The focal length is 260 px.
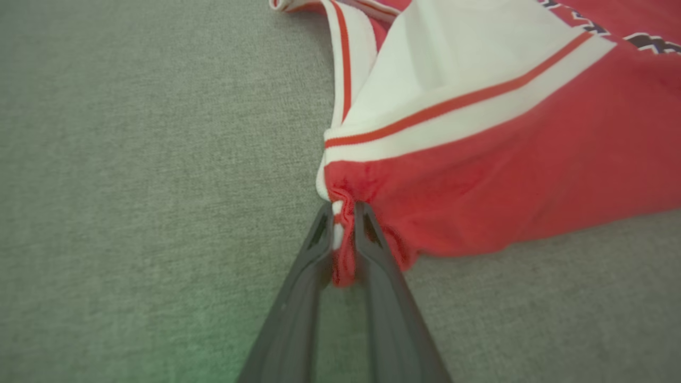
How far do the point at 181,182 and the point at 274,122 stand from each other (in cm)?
4.6

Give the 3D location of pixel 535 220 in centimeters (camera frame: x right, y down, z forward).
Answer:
(7.7, 0.7, 10.0)

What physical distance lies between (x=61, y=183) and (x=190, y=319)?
0.272ft

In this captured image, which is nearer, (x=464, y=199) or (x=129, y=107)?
(x=464, y=199)

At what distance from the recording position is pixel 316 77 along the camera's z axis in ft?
0.411

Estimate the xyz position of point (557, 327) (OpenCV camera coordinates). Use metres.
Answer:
(0.082, 0.047, 0.093)

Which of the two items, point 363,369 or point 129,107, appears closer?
point 363,369

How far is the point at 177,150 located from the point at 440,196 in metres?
0.111

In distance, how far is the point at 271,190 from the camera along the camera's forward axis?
0.341 ft

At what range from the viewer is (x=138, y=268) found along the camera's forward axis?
0.093 meters

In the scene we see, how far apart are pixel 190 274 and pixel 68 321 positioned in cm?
4.6

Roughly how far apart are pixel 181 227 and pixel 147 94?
0.238 ft

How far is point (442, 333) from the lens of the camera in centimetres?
9.0

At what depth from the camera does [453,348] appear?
3.51 inches

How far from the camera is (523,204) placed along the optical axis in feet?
0.321

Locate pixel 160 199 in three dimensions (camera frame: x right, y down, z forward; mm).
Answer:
(-72, -1, 102)

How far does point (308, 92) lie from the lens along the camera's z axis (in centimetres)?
12.2

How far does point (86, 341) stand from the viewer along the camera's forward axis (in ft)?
0.279

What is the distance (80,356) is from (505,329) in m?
0.151

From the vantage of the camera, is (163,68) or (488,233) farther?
(163,68)

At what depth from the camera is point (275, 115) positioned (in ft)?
0.383
